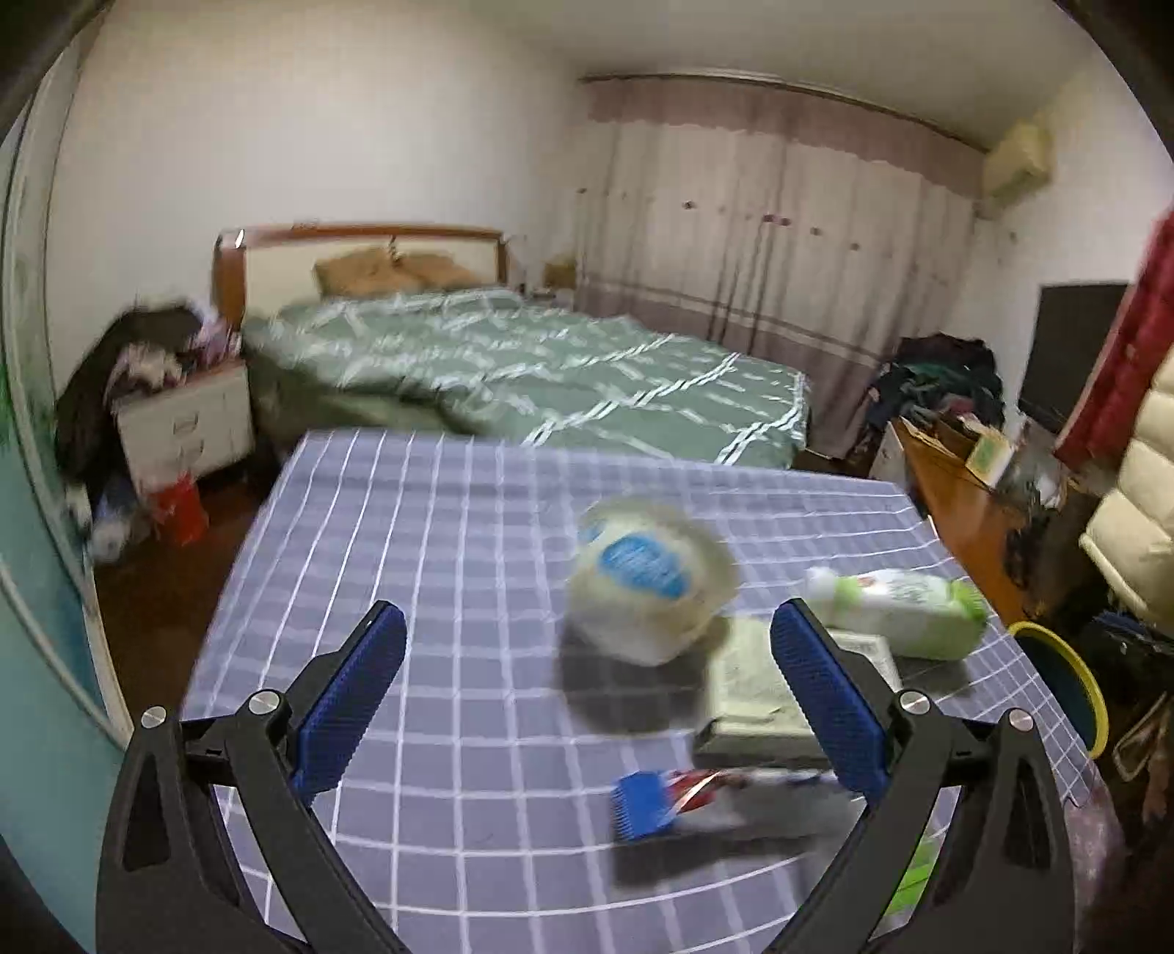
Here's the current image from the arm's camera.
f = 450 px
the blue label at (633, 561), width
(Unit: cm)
2.4 centimeters
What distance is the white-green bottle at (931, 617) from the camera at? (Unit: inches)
9.0 inches
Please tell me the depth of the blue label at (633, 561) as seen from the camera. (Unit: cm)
20.6 centimeters
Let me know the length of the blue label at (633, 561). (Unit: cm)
4.2 centimeters
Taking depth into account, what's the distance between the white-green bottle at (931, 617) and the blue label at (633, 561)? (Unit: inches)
8.7 inches
